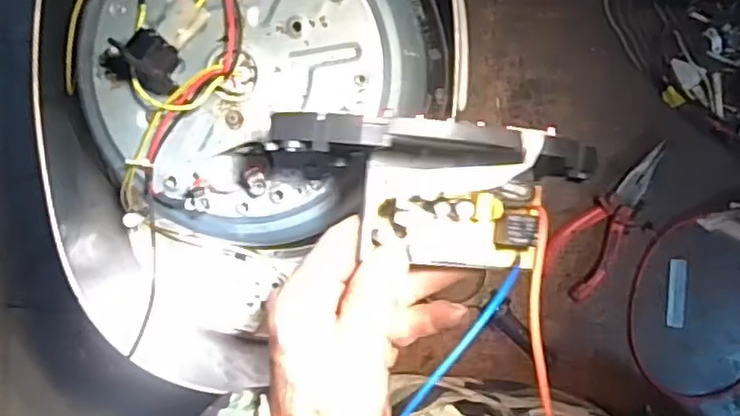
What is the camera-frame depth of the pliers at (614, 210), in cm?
53.4
